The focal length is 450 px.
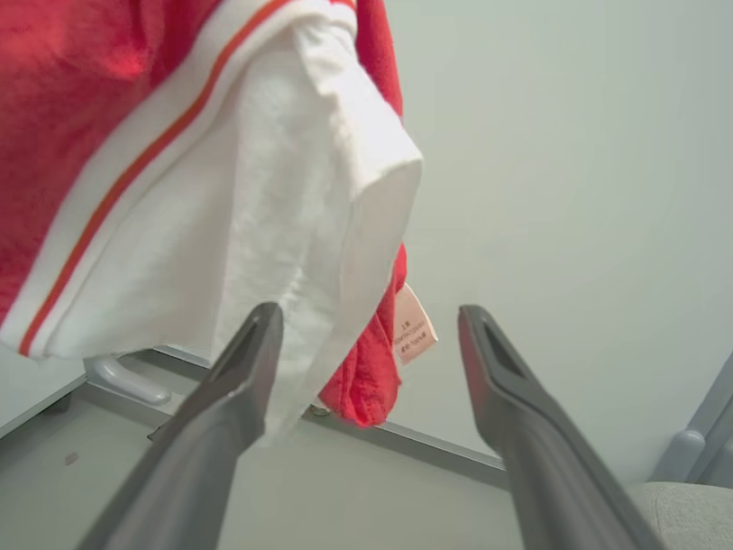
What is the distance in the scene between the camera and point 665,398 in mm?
606

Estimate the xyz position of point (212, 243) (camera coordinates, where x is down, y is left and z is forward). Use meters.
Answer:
(-0.011, 0.054, 0.153)

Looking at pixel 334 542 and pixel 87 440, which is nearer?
pixel 334 542

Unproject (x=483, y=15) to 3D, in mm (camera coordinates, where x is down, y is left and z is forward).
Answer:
(-295, -133, 504)

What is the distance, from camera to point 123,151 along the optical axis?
0.429 ft

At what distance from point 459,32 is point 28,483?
860 millimetres

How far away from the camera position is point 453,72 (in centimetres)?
53.5

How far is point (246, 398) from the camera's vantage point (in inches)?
3.32

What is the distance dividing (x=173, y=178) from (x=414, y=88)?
0.48 metres

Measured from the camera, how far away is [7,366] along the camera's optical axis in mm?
587

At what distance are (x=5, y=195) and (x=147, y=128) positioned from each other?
4.8 cm

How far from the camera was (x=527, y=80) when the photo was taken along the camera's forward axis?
1.699 ft

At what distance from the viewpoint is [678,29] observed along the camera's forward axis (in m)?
0.46

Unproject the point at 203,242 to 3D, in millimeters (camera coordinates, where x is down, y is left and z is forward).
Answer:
(-11, 56, 151)

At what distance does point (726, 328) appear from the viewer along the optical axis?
55.5 centimetres

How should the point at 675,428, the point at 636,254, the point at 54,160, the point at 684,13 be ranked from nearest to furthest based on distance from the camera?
the point at 54,160
the point at 684,13
the point at 636,254
the point at 675,428

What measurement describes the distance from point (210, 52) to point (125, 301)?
0.09 m

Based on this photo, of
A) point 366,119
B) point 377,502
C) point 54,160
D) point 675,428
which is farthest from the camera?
point 377,502

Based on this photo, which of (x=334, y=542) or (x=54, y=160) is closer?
(x=54, y=160)

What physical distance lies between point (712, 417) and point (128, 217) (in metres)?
0.74

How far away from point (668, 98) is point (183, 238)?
0.55m

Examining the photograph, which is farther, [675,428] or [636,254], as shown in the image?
[675,428]

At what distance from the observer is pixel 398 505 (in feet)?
2.28
